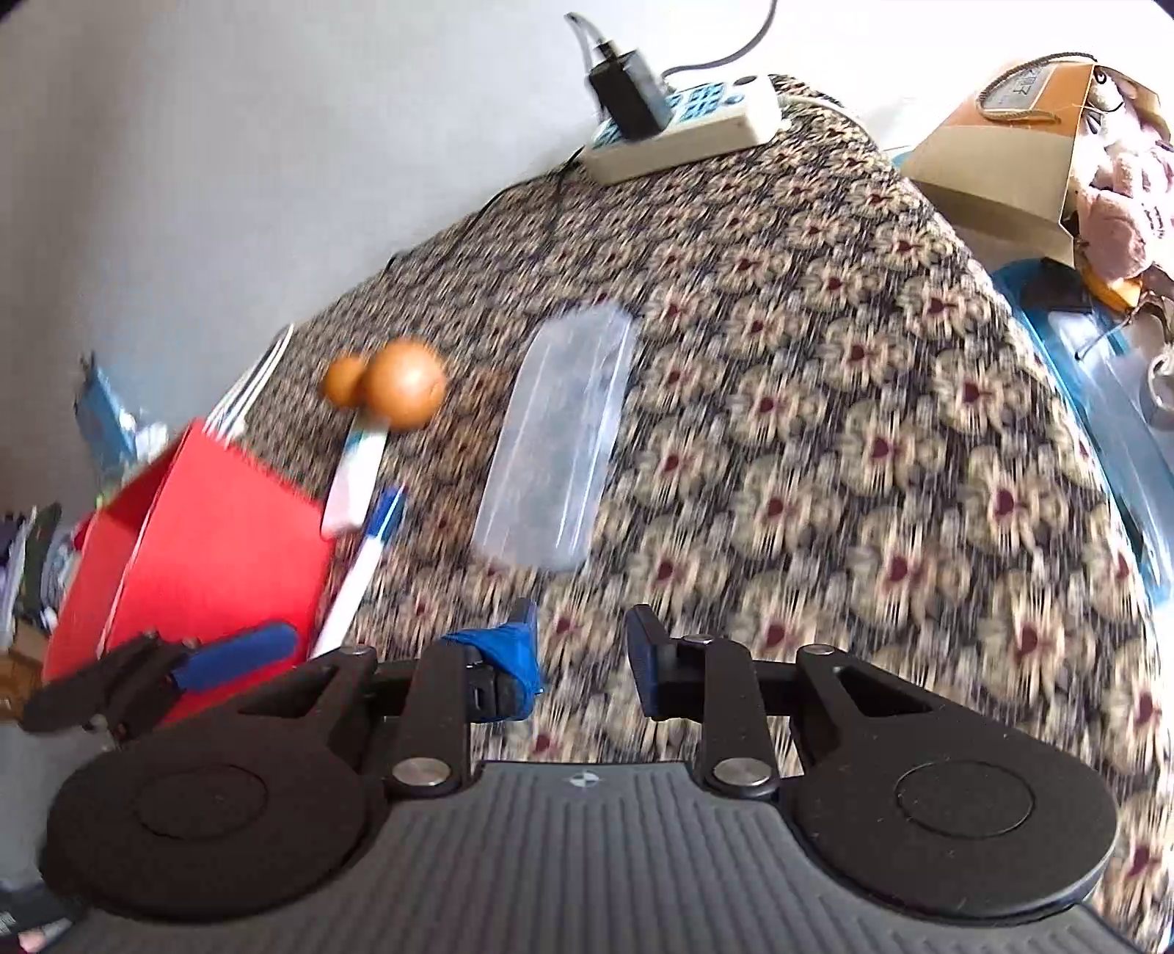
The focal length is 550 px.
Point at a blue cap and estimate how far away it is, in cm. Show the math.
Location: (385, 518)
Edges: (375, 538), (401, 487)
Size in the image = √((401 - 375)² + (538 - 487)²) = 57 px
Physical size ≈ 3.5 cm
Distance from the camera = focal length · physical size / size in the image = 550 · 3.5 / 57 = 33.8 cm
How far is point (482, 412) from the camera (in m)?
0.34
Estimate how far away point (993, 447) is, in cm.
18.3
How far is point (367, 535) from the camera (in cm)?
31.1
